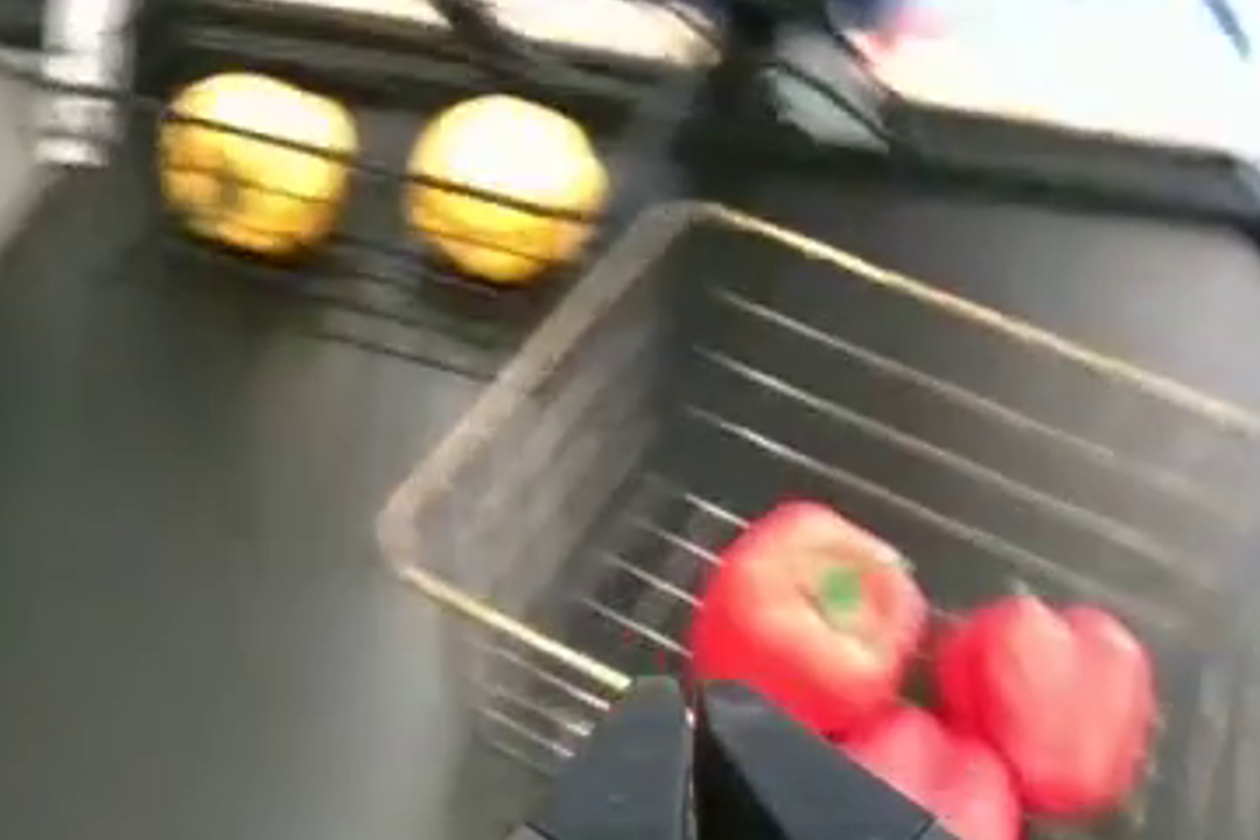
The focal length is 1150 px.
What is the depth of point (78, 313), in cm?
54.5
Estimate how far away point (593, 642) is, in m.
0.456
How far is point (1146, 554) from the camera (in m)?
0.520
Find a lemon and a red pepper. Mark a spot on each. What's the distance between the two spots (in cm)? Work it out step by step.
Lemon: at (253, 190), depth ≈ 55.5 cm
Red pepper: at (813, 610), depth ≈ 38.5 cm
Gap in the image plane ≈ 31.1 cm
Depth gap = 55.5 − 38.5 = 17.0 cm
Total distance = √(gap in the image plane² + depth gap²) = √(31.1² + 17.0²) = 35.4 cm
